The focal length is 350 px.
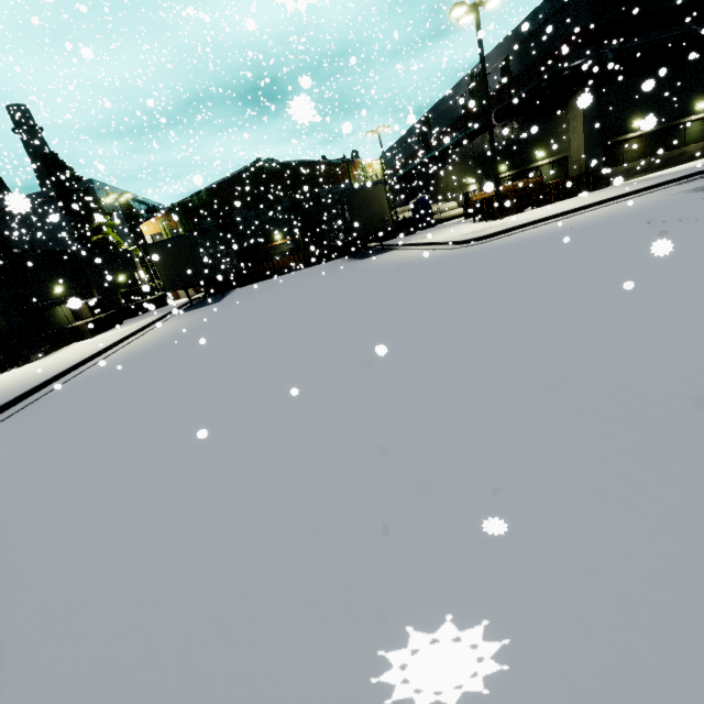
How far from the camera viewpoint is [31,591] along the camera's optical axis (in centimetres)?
281

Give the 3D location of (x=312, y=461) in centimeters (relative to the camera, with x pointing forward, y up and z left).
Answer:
(344, -107, 38)

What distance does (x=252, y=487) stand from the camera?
3.29 m

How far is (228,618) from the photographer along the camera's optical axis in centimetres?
215

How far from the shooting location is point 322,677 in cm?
173

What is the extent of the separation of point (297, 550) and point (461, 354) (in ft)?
10.9

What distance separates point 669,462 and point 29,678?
4262 mm

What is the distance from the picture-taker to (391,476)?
2934mm

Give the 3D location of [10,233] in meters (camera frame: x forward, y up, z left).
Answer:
(28.06, 9.43, 27.23)

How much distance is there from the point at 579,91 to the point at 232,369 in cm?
2529

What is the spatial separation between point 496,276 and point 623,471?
6942 millimetres

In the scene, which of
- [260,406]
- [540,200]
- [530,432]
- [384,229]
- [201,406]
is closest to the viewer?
[530,432]

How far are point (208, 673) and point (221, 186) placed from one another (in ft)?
125

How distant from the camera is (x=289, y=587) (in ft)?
7.32

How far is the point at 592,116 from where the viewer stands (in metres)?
20.6

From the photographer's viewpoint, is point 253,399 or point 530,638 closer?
point 530,638

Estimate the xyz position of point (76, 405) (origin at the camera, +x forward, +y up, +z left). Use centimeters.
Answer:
(789, -120, 617)

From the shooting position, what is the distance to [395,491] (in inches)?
109

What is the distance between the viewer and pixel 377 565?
221 cm

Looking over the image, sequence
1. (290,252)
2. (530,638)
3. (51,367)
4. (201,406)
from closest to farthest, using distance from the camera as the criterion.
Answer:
1. (530,638)
2. (201,406)
3. (51,367)
4. (290,252)

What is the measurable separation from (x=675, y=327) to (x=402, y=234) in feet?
33.3

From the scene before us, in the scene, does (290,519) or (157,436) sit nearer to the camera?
(290,519)

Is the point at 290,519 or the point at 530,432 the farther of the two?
the point at 530,432
